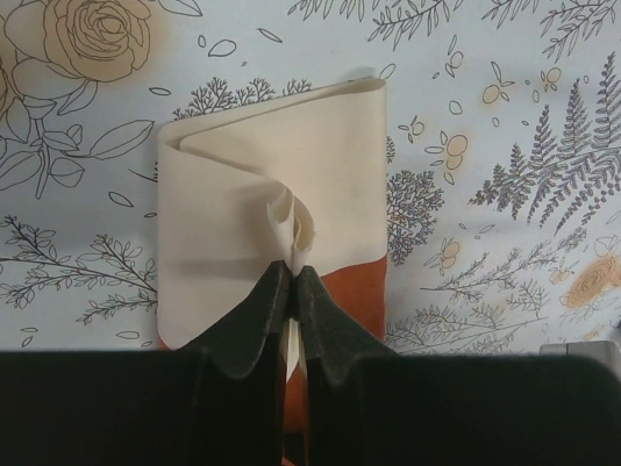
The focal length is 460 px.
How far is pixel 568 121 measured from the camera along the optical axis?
0.21 metres

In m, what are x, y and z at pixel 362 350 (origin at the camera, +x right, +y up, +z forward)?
(0.009, -0.020, 0.080)

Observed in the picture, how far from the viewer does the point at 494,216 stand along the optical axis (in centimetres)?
23.2

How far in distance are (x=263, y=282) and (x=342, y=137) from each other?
6.6cm

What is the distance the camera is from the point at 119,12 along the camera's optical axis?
11.5cm

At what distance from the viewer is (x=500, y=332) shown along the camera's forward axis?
30.3 cm

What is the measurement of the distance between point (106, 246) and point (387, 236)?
11.6 centimetres

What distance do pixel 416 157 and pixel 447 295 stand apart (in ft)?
0.32

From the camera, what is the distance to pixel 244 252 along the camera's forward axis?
0.16 m

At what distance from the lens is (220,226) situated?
15.4 centimetres

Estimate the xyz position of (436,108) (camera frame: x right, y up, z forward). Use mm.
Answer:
(49, 49, 178)

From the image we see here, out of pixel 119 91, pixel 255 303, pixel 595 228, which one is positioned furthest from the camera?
pixel 595 228

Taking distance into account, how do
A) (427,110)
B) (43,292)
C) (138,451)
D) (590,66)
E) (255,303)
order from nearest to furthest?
(138,451) → (255,303) → (43,292) → (427,110) → (590,66)

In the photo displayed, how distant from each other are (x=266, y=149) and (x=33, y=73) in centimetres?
7.0

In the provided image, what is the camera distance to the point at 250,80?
0.460 ft

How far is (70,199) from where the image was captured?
0.14 m

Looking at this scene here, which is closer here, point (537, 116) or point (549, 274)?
point (537, 116)

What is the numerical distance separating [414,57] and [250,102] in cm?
6.2

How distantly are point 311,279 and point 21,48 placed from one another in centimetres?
9.5

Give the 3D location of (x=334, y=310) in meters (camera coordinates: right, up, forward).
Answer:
(0.005, -0.017, 0.102)

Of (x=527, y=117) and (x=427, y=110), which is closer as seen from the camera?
(x=427, y=110)

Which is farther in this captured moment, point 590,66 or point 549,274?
point 549,274

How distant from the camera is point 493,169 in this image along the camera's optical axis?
0.693 ft
